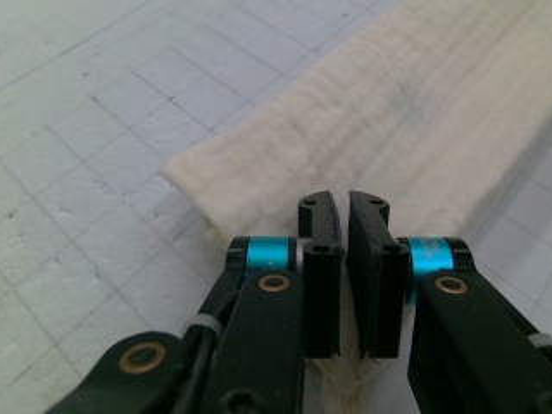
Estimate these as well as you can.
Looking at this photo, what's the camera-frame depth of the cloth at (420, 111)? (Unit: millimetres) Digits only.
130
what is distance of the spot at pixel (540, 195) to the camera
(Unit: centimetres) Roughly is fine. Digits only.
12
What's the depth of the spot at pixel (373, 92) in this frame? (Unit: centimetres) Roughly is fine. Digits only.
13
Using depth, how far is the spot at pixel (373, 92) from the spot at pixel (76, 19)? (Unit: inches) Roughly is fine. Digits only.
6
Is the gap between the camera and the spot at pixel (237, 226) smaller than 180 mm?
yes
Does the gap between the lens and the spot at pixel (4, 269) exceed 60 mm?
yes
